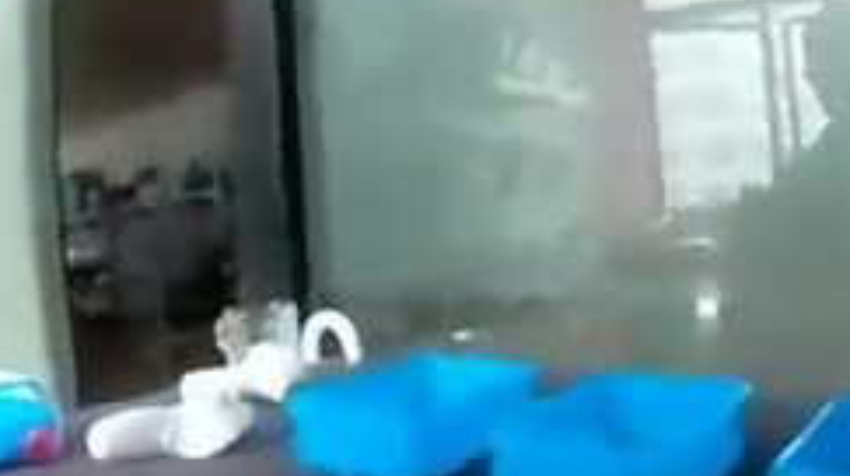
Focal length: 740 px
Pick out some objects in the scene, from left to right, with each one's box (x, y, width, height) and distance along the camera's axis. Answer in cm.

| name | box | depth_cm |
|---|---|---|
| white plastic object | [84, 406, 94, 56] | 55.3 |
| white plastic object | [168, 368, 87, 90] | 56.2 |
| white plastic object | [234, 343, 70, 59] | 71.4 |

